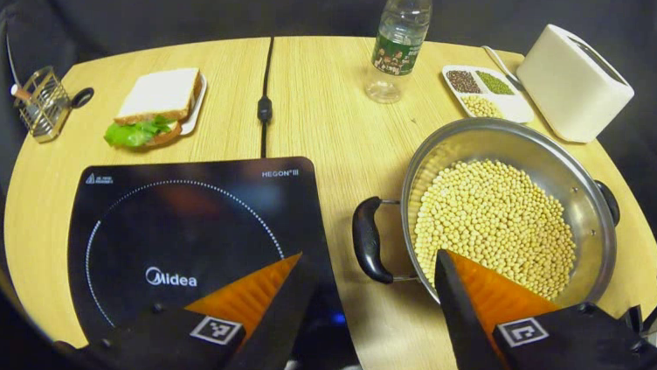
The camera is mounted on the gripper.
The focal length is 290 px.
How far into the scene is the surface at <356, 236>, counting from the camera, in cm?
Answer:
20.4
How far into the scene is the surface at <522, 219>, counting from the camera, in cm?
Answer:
26.9
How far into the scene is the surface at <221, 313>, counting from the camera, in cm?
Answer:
8.9
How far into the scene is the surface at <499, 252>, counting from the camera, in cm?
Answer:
25.0
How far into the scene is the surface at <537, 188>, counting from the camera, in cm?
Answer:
28.5
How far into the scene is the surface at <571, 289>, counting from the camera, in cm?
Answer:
19.9
